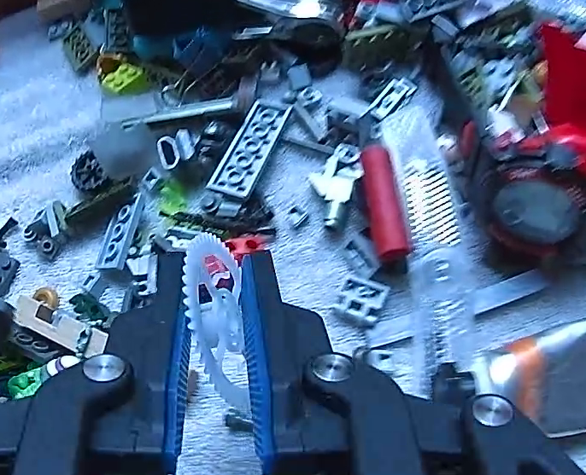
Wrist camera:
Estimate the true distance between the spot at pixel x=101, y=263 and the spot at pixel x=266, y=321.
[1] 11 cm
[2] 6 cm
[1]
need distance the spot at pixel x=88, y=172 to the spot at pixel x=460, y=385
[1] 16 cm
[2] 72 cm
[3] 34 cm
[1]
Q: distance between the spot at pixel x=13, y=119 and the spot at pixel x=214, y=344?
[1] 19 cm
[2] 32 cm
[1]
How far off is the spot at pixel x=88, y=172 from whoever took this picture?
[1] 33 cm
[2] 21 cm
[2]
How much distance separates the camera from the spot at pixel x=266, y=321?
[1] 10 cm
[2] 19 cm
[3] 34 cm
[1]
